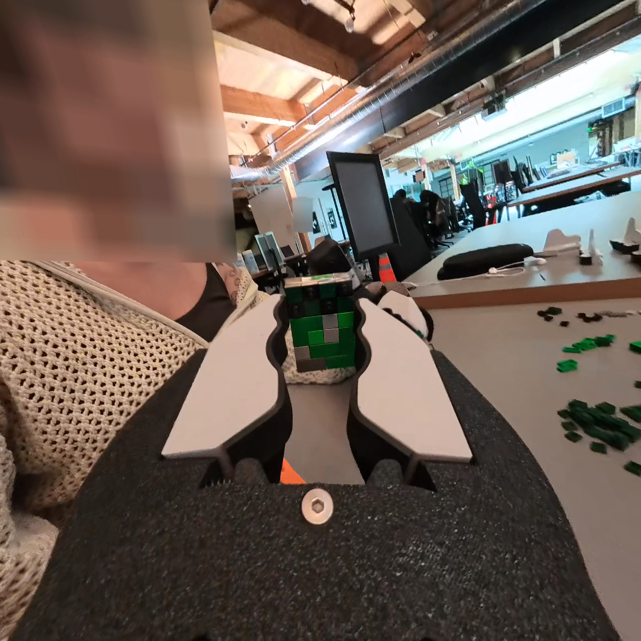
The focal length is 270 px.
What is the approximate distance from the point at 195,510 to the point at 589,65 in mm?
7810

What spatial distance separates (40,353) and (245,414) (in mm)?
263

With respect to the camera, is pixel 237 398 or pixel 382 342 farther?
pixel 382 342

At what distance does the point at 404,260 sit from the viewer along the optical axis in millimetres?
1249

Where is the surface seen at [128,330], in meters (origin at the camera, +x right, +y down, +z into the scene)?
(-0.206, 0.010, 0.288)

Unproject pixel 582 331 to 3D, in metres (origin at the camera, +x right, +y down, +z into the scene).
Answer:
(0.348, 0.014, 0.357)

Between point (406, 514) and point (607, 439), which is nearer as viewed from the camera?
point (406, 514)

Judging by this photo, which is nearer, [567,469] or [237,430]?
[237,430]

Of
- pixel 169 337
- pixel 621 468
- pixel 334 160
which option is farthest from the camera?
pixel 334 160

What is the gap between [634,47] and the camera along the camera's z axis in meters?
4.28

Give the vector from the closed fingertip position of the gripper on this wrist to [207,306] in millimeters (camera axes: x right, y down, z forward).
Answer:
(-165, -10, 250)

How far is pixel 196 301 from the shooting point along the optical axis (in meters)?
0.38

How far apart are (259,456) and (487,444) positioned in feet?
0.18

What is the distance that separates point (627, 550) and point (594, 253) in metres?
0.52

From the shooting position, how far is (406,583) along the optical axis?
0.134ft

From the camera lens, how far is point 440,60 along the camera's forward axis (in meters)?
3.68

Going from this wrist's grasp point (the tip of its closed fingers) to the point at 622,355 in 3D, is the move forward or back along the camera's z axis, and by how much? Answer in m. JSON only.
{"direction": "forward", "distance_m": 0.151}

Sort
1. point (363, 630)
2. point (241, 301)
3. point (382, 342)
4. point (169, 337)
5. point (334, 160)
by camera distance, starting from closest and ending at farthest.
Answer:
point (363, 630) < point (382, 342) < point (169, 337) < point (241, 301) < point (334, 160)

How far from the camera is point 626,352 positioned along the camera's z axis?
0.30 meters

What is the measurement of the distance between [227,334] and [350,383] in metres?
0.33

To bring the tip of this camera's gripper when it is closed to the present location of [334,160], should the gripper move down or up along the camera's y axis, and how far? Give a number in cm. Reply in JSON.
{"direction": "up", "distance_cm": 43.6}

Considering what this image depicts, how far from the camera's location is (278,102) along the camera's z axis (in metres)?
4.74

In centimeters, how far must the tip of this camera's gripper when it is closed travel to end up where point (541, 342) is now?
37.2

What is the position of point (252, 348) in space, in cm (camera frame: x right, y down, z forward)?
(-2.3, 0.9, 9.3)

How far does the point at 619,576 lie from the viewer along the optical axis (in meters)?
0.14

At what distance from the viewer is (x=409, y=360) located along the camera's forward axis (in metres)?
0.09

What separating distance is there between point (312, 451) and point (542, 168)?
6.86m
